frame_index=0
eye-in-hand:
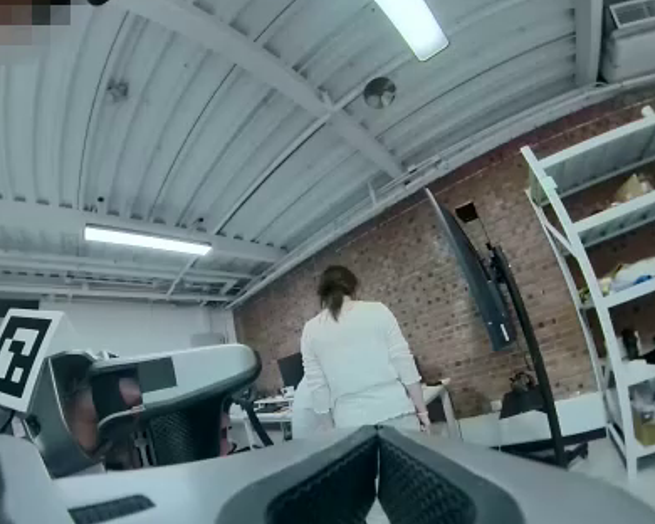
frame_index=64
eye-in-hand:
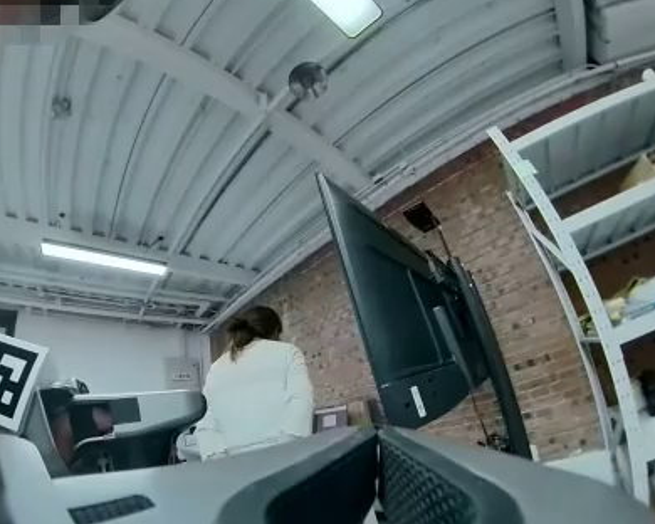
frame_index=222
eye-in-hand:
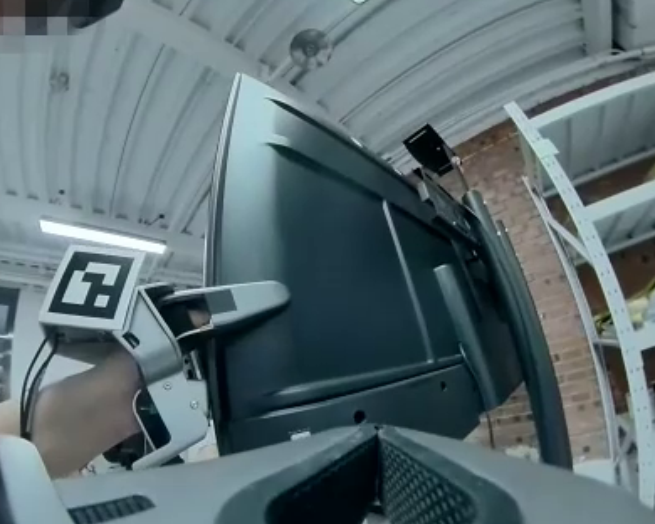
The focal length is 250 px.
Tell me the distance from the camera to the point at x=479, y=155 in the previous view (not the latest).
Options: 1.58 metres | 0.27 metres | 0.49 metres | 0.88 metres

1.58 metres

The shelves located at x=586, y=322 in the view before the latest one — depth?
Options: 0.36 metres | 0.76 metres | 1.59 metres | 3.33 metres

0.76 metres

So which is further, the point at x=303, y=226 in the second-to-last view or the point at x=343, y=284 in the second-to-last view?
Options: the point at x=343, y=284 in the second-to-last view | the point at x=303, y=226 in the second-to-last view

the point at x=303, y=226 in the second-to-last view

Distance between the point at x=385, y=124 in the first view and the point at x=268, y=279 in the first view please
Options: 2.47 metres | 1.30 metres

2.47 metres

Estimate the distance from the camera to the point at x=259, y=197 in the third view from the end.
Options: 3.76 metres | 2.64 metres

2.64 metres

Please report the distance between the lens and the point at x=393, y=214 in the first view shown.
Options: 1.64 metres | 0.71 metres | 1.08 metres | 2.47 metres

2.47 metres

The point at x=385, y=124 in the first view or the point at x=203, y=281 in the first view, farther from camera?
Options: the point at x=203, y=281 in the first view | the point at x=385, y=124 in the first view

the point at x=203, y=281 in the first view

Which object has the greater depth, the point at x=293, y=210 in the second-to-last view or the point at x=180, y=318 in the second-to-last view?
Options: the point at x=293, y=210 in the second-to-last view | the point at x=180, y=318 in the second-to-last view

the point at x=180, y=318 in the second-to-last view

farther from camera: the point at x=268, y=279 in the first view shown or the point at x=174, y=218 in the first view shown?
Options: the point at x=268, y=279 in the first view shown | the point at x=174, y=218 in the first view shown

the point at x=268, y=279 in the first view shown

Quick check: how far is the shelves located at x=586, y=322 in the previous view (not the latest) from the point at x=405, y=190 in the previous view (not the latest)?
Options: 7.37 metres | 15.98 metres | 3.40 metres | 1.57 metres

1.57 metres

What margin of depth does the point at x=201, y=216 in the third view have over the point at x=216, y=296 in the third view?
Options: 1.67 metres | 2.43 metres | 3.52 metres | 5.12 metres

2.43 metres

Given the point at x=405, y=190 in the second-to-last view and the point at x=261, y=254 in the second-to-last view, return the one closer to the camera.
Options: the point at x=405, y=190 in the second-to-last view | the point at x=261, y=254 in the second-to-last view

the point at x=405, y=190 in the second-to-last view

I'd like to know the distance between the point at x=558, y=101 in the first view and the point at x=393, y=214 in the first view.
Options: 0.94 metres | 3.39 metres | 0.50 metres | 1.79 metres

1.79 metres

